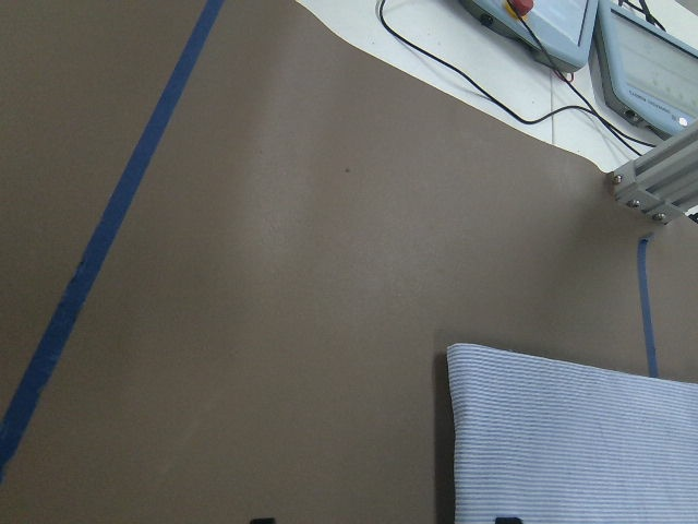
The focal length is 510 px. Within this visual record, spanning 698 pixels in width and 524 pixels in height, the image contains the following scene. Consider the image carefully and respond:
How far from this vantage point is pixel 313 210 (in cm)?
31.9

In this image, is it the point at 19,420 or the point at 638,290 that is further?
the point at 638,290

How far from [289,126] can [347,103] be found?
5.5 centimetres

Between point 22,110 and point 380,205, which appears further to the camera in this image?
point 380,205

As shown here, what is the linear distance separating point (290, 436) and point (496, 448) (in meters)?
0.13

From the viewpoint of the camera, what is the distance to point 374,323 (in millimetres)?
306

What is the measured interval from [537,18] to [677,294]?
0.42 m

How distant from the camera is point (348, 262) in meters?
0.32

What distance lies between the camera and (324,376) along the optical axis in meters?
0.28

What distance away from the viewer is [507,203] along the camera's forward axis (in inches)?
15.64

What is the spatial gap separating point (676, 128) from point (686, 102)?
0.08 meters

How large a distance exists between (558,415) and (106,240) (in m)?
0.29

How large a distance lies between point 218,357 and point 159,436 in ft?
0.15

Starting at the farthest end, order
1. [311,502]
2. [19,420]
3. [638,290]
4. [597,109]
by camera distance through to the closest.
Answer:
[597,109] > [638,290] > [311,502] > [19,420]

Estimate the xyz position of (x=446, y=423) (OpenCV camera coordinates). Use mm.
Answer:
(57, 93, 300)

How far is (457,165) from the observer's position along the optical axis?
1.283ft

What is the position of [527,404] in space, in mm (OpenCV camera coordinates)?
(115, 90, 327)

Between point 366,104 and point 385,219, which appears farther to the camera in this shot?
point 366,104

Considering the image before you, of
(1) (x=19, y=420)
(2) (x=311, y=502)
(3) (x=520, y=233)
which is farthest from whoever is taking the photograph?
(3) (x=520, y=233)

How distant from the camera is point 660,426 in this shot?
1.197 feet

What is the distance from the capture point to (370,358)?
0.29 m

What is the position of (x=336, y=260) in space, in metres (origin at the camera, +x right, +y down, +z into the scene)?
(-0.008, -0.003, 0.312)

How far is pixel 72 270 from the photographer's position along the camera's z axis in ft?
0.81
